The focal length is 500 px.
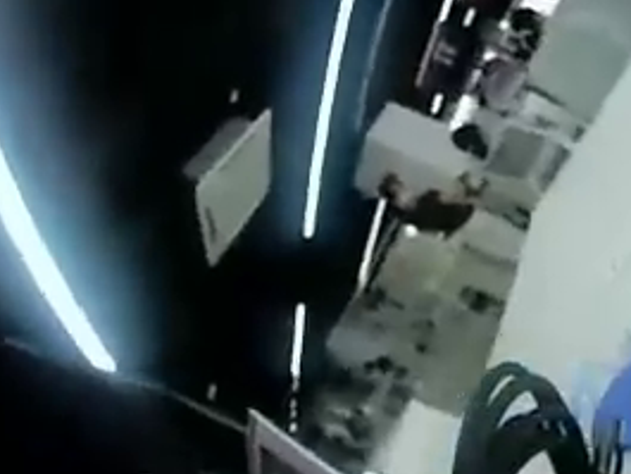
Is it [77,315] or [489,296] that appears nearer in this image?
[77,315]

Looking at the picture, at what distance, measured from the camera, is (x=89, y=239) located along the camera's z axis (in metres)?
2.85

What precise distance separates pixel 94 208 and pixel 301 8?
6.886 ft

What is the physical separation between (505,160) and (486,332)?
222.5cm

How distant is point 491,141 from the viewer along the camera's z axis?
2.95 metres

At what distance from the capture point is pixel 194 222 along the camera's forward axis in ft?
11.79

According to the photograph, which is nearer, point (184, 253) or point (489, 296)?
point (184, 253)

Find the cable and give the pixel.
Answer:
(508, 441)

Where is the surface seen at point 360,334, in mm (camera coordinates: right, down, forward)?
(490, 1068, 5455)

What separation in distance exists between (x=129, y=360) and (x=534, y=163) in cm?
320.5

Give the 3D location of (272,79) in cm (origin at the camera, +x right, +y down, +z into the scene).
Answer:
(-38.1, -122.3, 382.3)

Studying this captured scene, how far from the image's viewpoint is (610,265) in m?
0.53

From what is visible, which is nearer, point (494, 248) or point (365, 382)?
point (494, 248)

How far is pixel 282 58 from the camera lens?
12.425ft

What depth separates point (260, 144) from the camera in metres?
3.86

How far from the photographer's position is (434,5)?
4.66 m

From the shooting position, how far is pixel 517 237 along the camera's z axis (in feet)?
12.39

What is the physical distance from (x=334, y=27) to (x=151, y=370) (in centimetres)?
318.4
